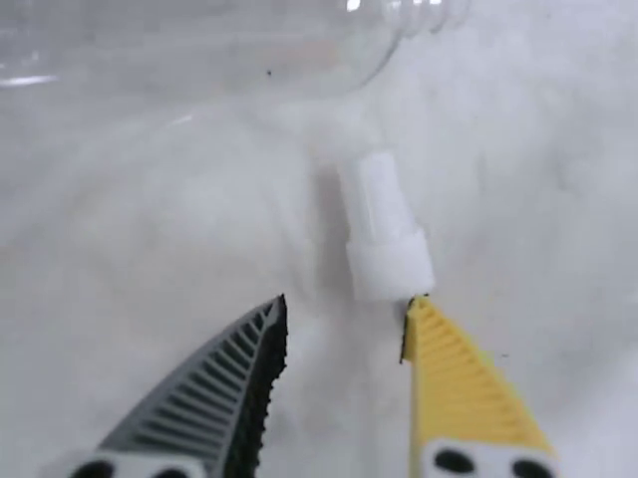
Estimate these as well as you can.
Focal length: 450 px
Depth reading at the spot at pixel <103, 103>? 12.8 cm
What's the distance from my viewpoint to the spot at pixel <526, 377>? 15.9 cm
At what distance from the camera does the spot at pixel <90, 38> appear? 12.5 cm
how far the spot at pixel <526, 377> from the spot at pixel <103, 103> 16.3 cm
